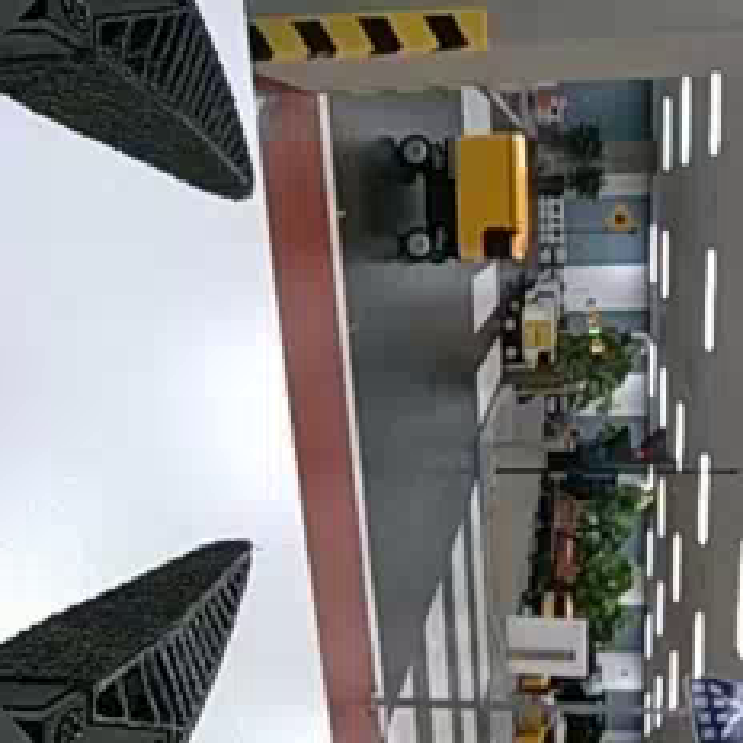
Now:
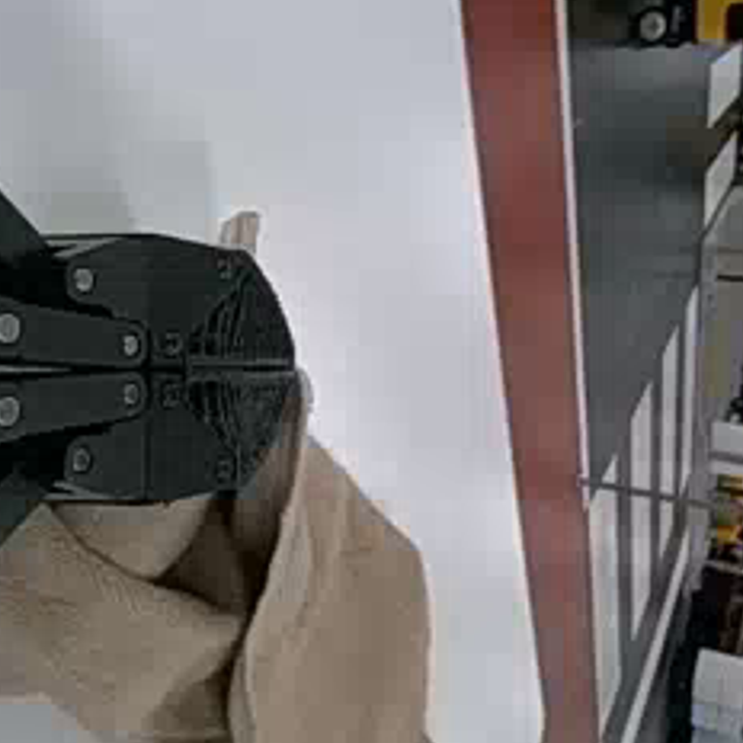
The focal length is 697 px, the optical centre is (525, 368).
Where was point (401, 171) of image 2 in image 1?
[209, 355]
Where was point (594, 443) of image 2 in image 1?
[387, 657]
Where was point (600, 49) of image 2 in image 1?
[373, 263]
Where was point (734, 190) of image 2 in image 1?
[503, 388]
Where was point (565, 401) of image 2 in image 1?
[354, 612]
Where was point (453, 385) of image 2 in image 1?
[259, 578]
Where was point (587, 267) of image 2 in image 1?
[370, 467]
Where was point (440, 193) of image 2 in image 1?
[246, 378]
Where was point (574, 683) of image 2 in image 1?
out of view
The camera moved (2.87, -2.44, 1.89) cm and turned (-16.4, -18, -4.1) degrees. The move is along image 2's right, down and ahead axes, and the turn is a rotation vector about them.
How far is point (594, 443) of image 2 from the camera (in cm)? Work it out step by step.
Match in image 1: (387, 657)
Lens distortion: small
With the camera's turn undone = (387, 657) rotated by (16.4, 18, 4.1) degrees = (599, 437)
Shift in y = 437 - 443 = -6 px, too small to triangulate
Depth by eye ≈ 402.6 cm
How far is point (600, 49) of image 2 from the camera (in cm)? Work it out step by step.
Match in image 1: (373, 263)
Lens distortion: small
With the camera's turn undone = (373, 263) rotated by (16.4, 18, 4.1) degrees = (608, 42)
Shift in x = 608 - 600 = 8 px, too small to triangulate
Depth by eye ≈ 331.9 cm
